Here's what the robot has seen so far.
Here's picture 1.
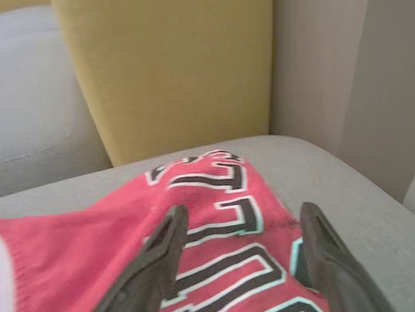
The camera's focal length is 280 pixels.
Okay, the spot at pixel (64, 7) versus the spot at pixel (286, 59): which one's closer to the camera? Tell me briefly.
Should be the spot at pixel (64, 7).

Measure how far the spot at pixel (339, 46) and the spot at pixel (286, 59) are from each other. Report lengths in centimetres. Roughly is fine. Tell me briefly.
Best guess: 12 cm.

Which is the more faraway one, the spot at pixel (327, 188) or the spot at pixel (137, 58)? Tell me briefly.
That's the spot at pixel (137, 58).

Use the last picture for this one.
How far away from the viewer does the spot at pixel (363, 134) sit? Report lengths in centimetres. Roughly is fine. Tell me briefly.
Approximately 41 cm.

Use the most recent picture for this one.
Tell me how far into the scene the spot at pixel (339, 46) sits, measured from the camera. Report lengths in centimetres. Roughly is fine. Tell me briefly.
It's 38 cm away.

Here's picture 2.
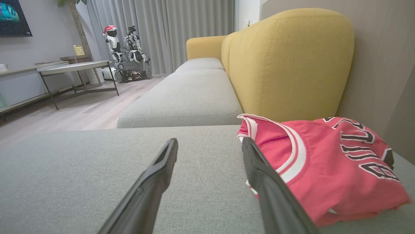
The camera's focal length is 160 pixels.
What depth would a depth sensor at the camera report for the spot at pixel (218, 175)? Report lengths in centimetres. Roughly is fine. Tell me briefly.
Maybe 28 cm.

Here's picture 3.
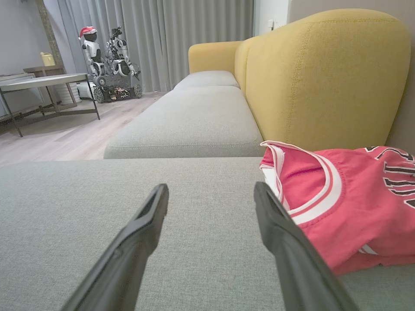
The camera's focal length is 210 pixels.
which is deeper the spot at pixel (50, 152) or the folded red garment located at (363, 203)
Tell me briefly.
The spot at pixel (50, 152) is further away.

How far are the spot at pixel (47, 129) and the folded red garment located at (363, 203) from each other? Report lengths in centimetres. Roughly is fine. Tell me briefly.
261 cm or so.

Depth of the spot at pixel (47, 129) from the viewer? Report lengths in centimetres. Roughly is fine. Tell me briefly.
I'd estimate 212 cm.

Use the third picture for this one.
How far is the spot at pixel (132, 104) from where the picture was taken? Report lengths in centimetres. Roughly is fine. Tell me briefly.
Roughly 297 cm from the viewpoint.

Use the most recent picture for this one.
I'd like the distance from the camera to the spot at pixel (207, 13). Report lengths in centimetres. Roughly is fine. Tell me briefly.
That's 340 cm.

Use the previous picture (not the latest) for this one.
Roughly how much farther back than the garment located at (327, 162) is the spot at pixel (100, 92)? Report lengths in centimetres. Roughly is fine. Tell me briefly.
Approximately 228 cm.

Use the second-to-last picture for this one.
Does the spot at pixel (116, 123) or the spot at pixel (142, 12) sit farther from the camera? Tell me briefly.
That would be the spot at pixel (142, 12).

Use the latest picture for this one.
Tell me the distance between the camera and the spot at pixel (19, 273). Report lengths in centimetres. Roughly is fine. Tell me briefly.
Roughly 24 cm.

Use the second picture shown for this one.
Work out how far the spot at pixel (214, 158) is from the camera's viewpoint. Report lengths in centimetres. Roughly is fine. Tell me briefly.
Roughly 32 cm.

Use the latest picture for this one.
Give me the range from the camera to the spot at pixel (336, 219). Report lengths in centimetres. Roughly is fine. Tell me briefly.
Somewhere near 20 cm.

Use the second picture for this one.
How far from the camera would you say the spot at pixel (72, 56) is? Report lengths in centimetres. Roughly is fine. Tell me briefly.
The camera is 241 cm from the spot at pixel (72, 56).

